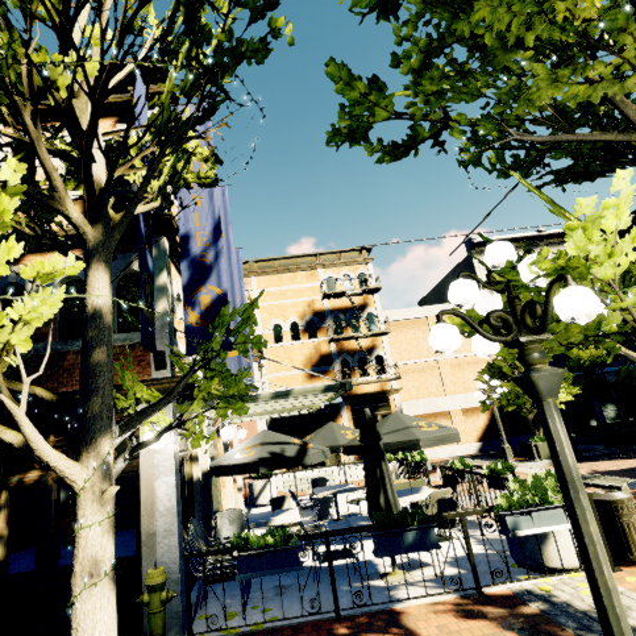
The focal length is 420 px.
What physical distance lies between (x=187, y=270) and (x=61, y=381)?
8.79 feet

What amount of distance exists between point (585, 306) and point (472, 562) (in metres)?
5.05

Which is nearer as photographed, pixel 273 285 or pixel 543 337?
pixel 543 337

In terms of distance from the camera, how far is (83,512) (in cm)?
326

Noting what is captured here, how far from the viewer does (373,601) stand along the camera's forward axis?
6.34 m

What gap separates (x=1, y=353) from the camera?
2.55 meters

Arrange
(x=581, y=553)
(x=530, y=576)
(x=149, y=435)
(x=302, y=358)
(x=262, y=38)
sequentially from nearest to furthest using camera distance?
(x=581, y=553) → (x=262, y=38) → (x=149, y=435) → (x=530, y=576) → (x=302, y=358)

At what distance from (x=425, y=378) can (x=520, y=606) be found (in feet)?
69.9

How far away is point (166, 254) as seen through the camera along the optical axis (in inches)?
283

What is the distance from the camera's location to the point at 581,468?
16394mm

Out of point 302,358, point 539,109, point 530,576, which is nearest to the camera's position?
point 539,109

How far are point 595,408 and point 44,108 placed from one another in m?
31.9

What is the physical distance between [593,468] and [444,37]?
1705 centimetres

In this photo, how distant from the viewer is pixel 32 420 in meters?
6.38

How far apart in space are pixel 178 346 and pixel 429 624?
18.3 feet

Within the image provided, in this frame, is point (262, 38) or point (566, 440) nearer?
point (566, 440)

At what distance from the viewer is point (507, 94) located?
3982 millimetres

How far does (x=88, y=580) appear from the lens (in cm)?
314

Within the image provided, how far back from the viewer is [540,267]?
2.96 metres

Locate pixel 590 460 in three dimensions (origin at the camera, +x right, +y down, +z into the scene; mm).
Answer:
(10765, 5609, 17991)

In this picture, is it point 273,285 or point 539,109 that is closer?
point 539,109

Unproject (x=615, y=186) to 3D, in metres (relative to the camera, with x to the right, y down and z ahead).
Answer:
(1.84, -0.83, 2.74)

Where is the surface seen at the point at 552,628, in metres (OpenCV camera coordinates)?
(2.60, 3.47, 5.13)
